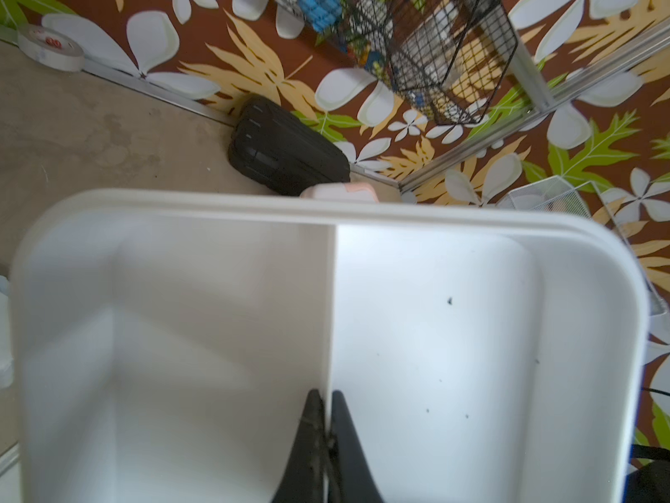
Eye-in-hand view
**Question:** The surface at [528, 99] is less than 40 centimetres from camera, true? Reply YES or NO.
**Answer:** NO.

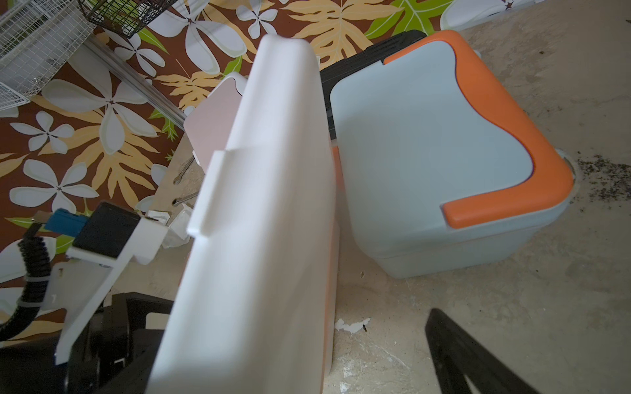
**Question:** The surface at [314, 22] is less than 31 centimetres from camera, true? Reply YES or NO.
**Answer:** NO.

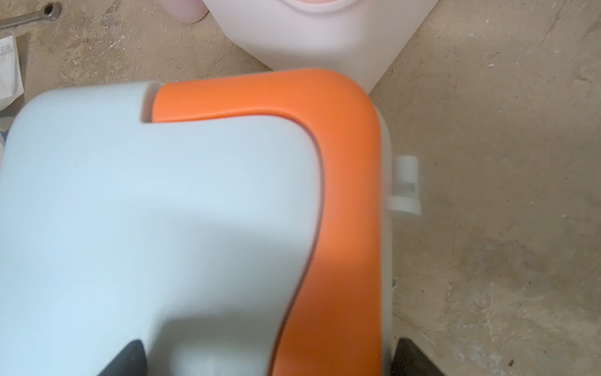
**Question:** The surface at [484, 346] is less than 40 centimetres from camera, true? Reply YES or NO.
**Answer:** YES.

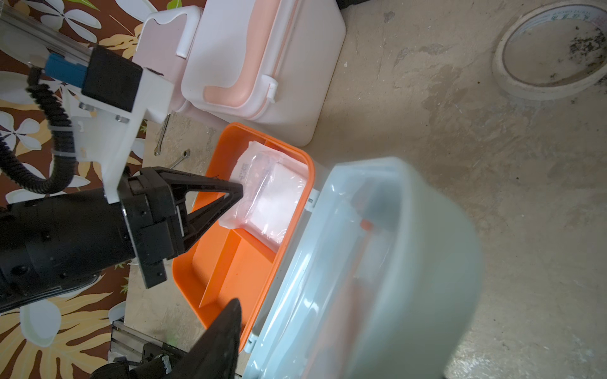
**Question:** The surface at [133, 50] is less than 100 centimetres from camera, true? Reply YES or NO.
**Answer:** YES.

